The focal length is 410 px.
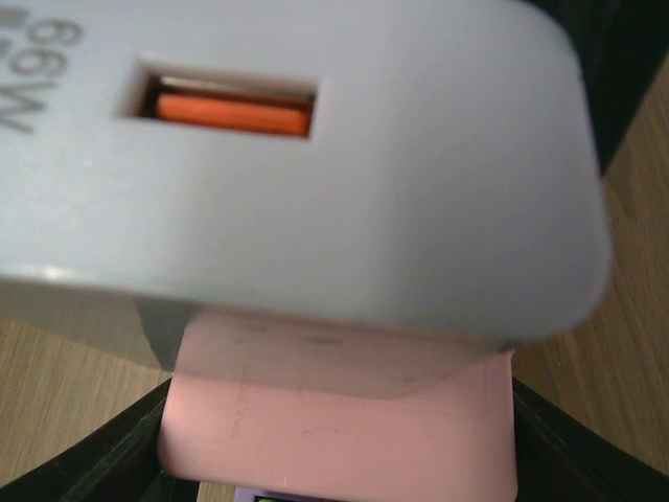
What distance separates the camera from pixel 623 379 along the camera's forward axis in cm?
15.6

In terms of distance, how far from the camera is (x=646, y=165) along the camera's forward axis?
198mm

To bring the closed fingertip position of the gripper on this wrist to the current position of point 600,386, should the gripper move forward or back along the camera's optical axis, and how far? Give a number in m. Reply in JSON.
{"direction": "forward", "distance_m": 0.060}

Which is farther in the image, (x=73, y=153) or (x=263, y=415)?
(x=263, y=415)

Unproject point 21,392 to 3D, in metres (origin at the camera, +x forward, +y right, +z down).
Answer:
(0.155, -0.120, 0.054)

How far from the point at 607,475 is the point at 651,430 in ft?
0.430

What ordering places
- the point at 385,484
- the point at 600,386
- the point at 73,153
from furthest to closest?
the point at 600,386 → the point at 385,484 → the point at 73,153

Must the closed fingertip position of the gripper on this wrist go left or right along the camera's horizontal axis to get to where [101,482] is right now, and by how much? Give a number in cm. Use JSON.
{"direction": "left", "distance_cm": 3.3}

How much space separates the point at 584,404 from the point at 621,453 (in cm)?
11.3

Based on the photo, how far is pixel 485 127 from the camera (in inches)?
1.26

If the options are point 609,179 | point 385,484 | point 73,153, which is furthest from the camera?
point 609,179

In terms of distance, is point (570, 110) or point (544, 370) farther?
point (544, 370)

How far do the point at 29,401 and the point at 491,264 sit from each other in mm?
186

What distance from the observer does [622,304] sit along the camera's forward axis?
169 mm

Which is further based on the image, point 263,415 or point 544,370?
point 544,370

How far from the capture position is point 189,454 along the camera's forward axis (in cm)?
6.6

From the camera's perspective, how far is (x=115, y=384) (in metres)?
0.156

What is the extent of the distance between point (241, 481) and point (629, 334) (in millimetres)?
167

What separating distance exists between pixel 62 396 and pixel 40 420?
10 mm

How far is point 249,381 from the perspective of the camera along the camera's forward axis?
67 mm

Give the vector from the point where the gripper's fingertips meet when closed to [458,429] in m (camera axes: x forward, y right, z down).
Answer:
(-0.030, 0.019, -0.004)

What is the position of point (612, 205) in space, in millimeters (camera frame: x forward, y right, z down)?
(189, 129, -22)

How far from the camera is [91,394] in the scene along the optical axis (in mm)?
154

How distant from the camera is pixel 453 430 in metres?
0.065

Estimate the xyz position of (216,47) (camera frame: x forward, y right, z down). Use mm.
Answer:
(32, -9, -16)

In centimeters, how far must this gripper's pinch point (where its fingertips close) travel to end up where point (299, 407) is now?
3.0

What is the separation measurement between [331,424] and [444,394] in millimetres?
19
